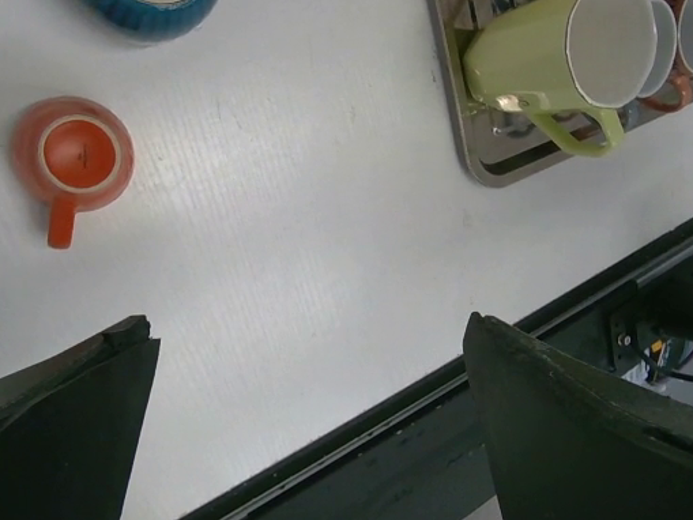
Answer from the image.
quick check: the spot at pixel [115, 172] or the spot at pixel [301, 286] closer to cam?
The spot at pixel [115, 172]
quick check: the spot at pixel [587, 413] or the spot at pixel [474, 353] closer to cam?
The spot at pixel [587, 413]
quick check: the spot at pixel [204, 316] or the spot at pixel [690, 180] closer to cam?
The spot at pixel [204, 316]
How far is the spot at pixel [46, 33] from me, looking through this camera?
281 millimetres
